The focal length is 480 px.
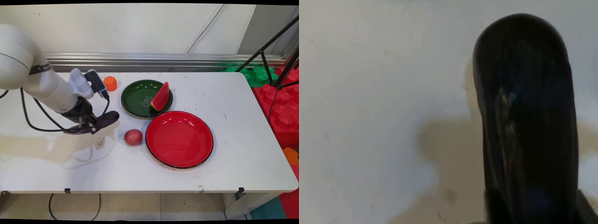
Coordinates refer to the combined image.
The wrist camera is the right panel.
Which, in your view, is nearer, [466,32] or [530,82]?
[530,82]

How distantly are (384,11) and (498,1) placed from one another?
71mm

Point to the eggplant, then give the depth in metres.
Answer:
(530, 141), 0.159 metres

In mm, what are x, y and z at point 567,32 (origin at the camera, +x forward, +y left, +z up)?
(277, -68, 45)

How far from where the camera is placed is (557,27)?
279 millimetres

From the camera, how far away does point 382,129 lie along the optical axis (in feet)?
0.974

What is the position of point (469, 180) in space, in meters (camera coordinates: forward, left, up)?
(0.281, -0.013, -0.040)

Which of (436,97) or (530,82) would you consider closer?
(530,82)

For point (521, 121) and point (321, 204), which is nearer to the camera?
point (521, 121)

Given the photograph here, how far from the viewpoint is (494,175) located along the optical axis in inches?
6.45

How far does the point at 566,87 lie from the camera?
0.167 metres

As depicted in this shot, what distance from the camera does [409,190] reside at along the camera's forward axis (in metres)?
0.289

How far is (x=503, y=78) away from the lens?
6.50 inches

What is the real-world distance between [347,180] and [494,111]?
162 mm

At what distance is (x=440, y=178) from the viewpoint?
28.6 centimetres

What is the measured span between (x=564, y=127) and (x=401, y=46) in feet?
0.523

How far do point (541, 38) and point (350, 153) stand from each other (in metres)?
0.169

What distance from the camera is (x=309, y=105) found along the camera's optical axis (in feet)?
1.014
